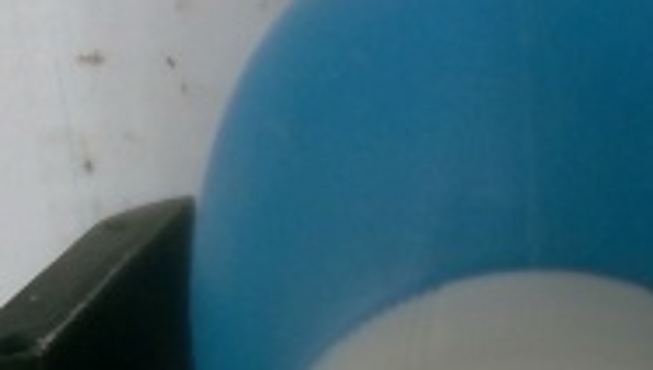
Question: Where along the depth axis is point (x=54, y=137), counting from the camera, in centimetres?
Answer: Roughly 23.5 cm.

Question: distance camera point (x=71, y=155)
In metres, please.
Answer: Its depth is about 0.236 m.

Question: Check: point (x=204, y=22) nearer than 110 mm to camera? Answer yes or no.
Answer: No.

